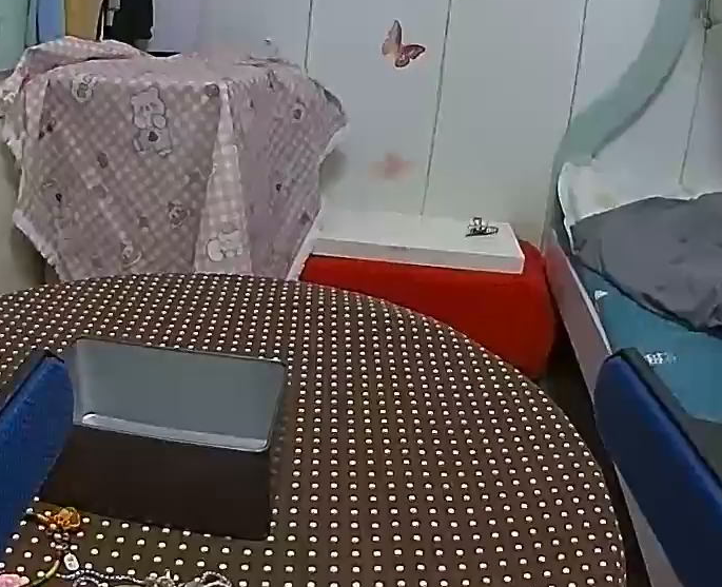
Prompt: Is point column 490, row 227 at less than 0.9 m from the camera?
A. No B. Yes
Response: A

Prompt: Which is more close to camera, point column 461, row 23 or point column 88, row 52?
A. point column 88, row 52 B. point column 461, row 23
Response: A

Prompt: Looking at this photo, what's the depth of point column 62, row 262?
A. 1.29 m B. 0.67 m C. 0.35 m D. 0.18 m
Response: A

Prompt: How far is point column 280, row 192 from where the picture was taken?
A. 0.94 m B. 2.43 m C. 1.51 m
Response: C

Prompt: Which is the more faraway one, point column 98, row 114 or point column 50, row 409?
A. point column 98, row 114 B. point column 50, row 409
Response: A

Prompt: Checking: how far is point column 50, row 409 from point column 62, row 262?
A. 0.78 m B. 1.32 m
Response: B

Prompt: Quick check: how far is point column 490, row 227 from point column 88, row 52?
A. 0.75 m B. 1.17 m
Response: B

